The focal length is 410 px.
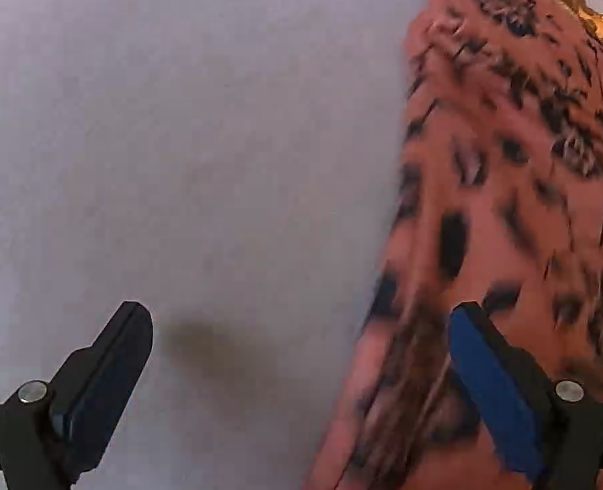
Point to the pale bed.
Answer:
[98, 83]

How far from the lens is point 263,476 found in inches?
5.51

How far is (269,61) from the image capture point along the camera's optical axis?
0.208 m

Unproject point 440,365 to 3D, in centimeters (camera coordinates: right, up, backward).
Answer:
(5.4, -4.9, -15.2)

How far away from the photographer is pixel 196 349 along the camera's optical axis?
5.87 inches

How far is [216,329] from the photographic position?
6.03 inches

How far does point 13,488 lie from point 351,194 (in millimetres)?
171

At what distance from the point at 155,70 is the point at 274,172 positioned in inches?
3.31

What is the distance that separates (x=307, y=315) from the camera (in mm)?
163

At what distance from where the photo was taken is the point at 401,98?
22.3cm

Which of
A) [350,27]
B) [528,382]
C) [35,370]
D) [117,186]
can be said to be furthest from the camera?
[350,27]

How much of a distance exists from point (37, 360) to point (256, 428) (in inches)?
3.48

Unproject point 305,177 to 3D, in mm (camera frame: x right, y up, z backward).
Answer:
(2, 31, -186)

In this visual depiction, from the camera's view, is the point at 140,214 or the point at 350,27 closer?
the point at 140,214

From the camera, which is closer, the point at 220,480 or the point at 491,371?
the point at 491,371

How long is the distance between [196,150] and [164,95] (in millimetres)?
36

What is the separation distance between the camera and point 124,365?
3.46 inches

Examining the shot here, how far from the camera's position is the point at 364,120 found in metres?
0.208
